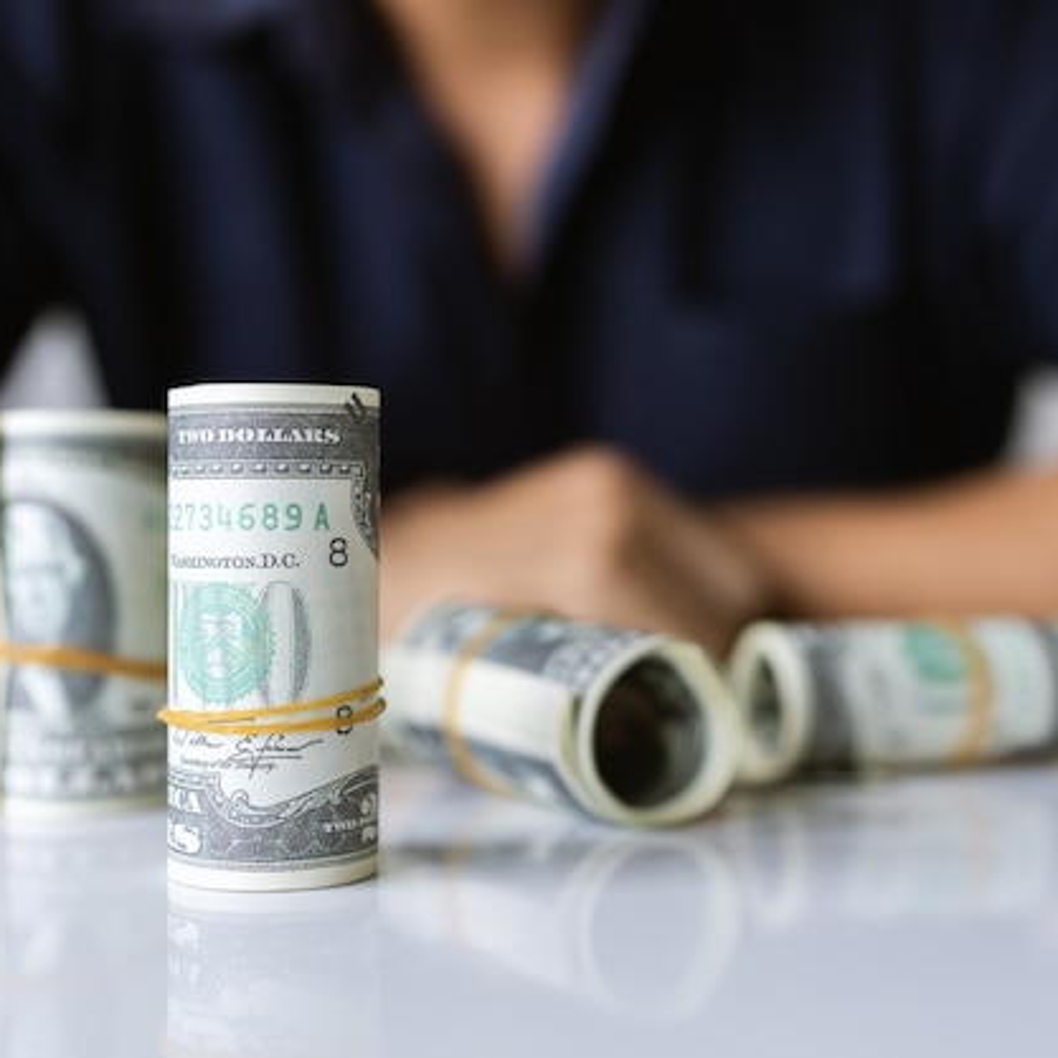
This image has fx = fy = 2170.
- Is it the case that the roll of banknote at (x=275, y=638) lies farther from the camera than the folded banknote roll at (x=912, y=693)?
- nope
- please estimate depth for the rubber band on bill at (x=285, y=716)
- 29.1 centimeters
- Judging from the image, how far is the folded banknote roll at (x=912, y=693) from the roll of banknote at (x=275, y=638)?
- 11.9 centimeters
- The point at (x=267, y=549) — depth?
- 29.1 centimeters
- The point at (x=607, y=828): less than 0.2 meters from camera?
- nope
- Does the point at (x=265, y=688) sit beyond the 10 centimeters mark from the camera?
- yep
